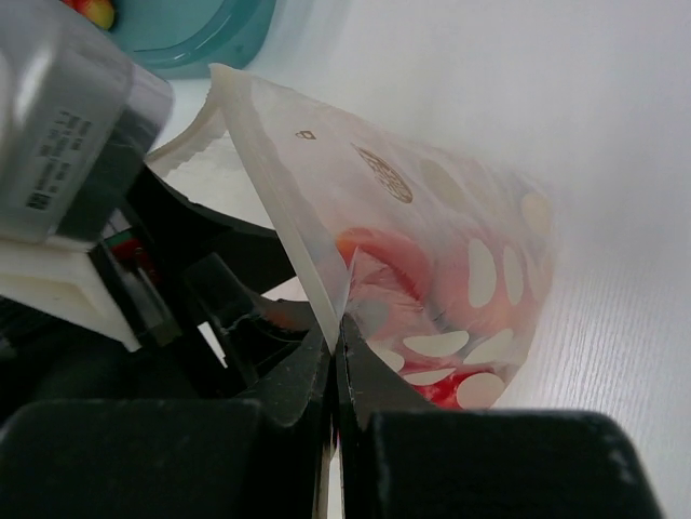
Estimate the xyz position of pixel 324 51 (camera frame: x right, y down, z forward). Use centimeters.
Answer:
(-1.9, -19.3, 38.3)

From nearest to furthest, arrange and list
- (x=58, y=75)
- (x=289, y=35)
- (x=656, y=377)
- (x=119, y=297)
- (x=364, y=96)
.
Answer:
(x=58, y=75) → (x=119, y=297) → (x=656, y=377) → (x=364, y=96) → (x=289, y=35)

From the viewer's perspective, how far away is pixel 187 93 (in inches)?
16.94

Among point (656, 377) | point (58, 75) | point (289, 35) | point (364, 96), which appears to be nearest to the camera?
point (58, 75)

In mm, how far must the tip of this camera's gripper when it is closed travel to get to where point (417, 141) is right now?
241

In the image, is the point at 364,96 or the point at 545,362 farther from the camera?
the point at 364,96

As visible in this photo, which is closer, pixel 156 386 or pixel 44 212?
pixel 44 212

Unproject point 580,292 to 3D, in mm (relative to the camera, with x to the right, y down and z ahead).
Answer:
(168, 21, 301)

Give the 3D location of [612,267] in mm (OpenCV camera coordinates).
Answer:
(188, 3, 295)

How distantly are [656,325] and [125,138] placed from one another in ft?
1.09

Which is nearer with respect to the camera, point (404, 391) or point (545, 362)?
point (404, 391)

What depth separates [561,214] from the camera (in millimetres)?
309

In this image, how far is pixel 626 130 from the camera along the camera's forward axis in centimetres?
29.9

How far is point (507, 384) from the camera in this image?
1.010 ft

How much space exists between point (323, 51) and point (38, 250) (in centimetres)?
35.0

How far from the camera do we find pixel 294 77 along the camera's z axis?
0.39m

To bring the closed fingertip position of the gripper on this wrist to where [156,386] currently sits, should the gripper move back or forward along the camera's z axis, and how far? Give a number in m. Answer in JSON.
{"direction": "back", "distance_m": 0.025}

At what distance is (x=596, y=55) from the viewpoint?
0.31 m

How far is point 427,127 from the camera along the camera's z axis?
1.138 ft

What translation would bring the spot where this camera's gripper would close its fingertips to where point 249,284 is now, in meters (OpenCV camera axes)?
(-0.045, -0.009, 0.069)

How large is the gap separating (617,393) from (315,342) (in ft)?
0.89

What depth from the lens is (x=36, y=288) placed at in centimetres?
9.7

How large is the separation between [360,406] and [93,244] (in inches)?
3.00

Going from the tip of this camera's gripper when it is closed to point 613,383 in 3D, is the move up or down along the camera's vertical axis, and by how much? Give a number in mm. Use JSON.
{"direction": "down", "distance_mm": 63}

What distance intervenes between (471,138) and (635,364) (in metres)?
0.20

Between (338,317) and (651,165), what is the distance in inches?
11.18

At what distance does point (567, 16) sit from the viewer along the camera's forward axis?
12.52 inches
